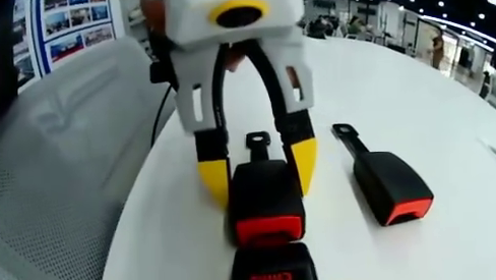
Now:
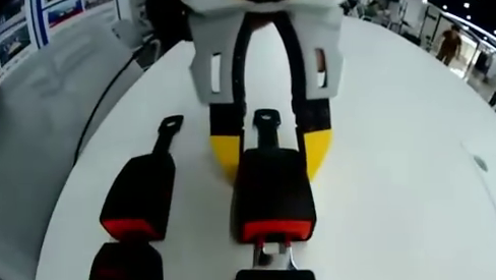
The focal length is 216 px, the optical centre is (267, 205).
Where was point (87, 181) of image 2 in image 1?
[163, 199]
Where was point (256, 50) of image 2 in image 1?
hidden
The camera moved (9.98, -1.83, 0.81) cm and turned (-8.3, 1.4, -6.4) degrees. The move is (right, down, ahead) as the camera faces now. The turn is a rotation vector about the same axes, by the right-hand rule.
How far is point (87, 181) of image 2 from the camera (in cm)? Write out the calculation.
In image 1: (163, 199)
Lens distortion: too large to triangulate
Depth ≈ 17.9 cm
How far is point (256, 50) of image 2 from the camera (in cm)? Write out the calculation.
In image 1: hidden, so can't triangulate
Depth ≈ 37.4 cm
